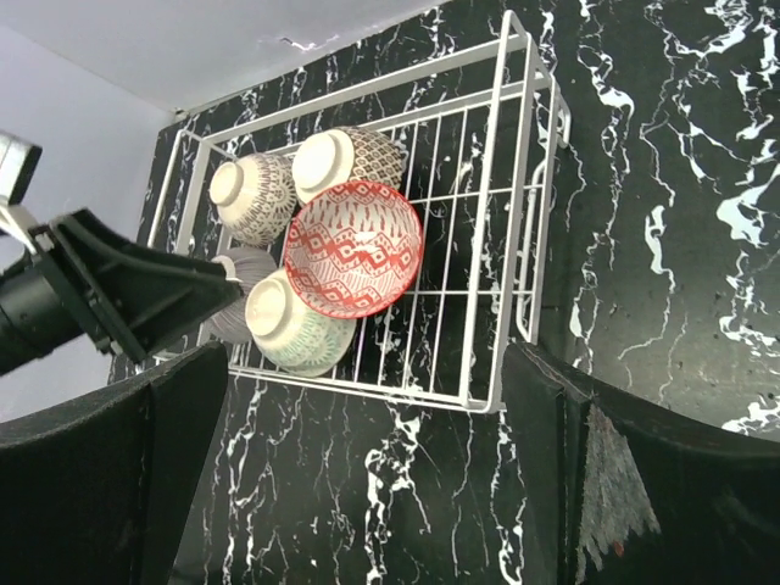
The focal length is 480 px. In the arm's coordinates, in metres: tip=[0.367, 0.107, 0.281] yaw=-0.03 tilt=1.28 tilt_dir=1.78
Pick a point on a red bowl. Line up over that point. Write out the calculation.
Red bowl: pixel (354, 252)
Going straight down, the gripper lands at: (590, 407)
Offset right in the picture ≈ -0.173 m
Offset up in the picture ≈ 0.146 m
Picture right, in the arm's axes = (cos(yaw), sin(yaw)) = (cos(-0.03), sin(-0.03)) = (1.000, -0.030)
Picture up, in the arm's axes = (-sin(yaw), cos(yaw)) = (0.030, 1.000)
Move = offset right × picture right + offset up × picture up = -0.173 × (1.000, -0.030) + 0.146 × (0.030, 1.000) = (-0.169, 0.151) m
Goal = tip + move = (0.367, 0.107) + (-0.169, 0.151) = (0.198, 0.258) m
Distance to move = √((-0.169)² + 0.151²) = 0.227 m
Lined up before the move (within 0.02 m)? 0.227 ≥ 0.02, so no
